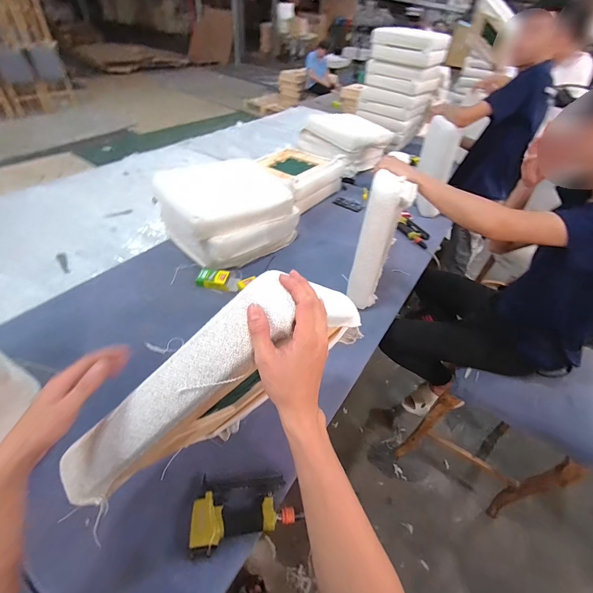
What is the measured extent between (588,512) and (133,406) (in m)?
1.785

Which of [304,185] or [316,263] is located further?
[304,185]

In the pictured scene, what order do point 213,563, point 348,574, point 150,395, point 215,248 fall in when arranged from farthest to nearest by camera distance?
point 215,248 → point 213,563 → point 150,395 → point 348,574

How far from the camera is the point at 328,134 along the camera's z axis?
179.7cm

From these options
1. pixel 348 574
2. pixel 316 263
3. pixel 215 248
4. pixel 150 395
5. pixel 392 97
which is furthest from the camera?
pixel 392 97

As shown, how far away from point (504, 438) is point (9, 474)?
1.873 m

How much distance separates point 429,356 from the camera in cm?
126.8

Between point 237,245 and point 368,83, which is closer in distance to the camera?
point 237,245

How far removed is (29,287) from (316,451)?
4.972 ft

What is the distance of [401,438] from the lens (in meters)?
1.480

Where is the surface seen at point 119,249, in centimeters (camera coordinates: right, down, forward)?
(-84.9, -22.6, 144.3)

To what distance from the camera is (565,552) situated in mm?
1211

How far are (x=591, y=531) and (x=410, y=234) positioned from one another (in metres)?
1.411

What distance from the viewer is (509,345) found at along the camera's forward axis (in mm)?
1000

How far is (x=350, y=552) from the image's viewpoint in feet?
0.965

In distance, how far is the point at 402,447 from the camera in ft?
4.739

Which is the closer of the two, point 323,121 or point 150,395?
point 150,395

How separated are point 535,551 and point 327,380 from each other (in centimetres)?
126.5

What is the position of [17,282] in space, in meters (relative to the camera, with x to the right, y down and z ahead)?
(-1.160, -0.060, 1.251)

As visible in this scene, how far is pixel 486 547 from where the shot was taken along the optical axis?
1.306m

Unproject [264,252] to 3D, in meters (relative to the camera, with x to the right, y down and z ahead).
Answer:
(-0.132, -0.184, 1.259)

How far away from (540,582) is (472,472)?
415mm

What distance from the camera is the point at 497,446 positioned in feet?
4.936
